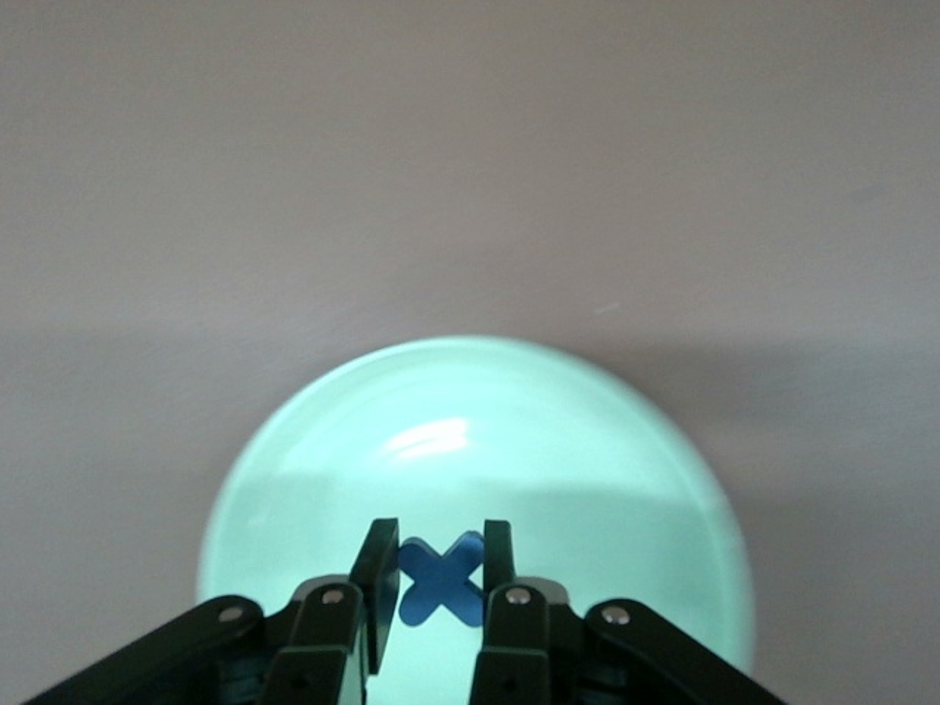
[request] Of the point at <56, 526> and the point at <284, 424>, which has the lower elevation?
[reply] point at <56, 526>
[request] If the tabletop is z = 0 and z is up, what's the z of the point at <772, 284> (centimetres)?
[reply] 0.0
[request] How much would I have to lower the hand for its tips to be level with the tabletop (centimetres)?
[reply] 7.3
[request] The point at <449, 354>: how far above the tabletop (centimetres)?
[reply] 2.0
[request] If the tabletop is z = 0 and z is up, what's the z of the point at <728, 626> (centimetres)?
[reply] 2.4
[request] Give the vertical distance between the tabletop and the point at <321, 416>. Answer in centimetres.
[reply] 1.8
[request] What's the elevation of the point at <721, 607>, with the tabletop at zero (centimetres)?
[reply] 2.3
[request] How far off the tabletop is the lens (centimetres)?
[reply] 23.7
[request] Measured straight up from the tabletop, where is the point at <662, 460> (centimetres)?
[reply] 2.0
